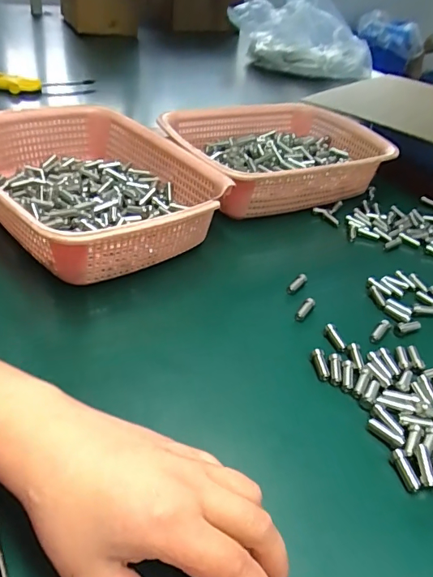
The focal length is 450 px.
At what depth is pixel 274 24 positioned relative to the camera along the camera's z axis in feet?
3.864

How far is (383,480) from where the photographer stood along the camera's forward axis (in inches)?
12.07

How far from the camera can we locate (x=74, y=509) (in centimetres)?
20.5

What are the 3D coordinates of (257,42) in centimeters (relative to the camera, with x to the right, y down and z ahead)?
(10.7, -64.1, 118.2)

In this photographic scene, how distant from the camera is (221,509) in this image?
0.219 meters

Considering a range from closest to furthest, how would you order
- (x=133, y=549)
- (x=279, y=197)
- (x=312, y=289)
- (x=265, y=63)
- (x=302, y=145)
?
(x=133, y=549) < (x=312, y=289) < (x=279, y=197) < (x=302, y=145) < (x=265, y=63)

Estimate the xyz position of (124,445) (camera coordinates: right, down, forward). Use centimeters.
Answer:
(-4.7, 7.9, 23.0)

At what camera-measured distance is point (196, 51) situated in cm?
123.4

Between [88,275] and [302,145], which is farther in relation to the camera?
[302,145]

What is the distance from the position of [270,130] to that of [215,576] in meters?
0.639

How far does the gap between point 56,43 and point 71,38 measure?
0.053 meters

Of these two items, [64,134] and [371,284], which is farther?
[64,134]

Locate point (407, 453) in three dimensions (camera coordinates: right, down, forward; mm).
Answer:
(133, 115, 317)

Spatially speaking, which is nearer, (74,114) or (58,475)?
(58,475)

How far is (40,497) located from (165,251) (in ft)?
0.921

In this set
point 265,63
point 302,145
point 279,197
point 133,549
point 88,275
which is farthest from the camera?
point 265,63

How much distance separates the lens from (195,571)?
0.663ft

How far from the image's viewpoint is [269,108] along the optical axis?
2.304 ft

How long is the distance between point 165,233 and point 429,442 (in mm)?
279

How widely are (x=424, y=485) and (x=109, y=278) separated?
0.305 meters

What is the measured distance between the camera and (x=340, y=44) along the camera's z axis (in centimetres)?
114.3

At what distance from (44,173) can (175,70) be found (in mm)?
752

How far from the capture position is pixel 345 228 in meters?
0.571
